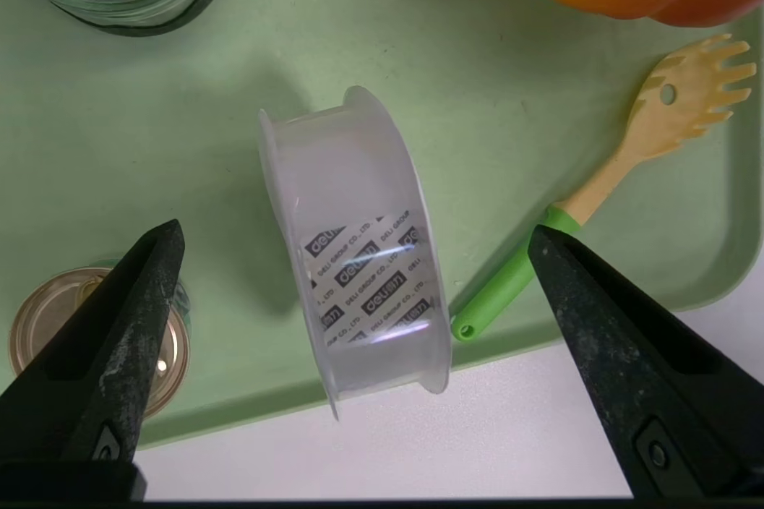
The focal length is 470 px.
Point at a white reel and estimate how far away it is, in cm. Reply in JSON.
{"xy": [356, 242], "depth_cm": 11.7}
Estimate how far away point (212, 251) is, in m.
0.210
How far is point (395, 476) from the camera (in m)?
0.247
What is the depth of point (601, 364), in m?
0.092
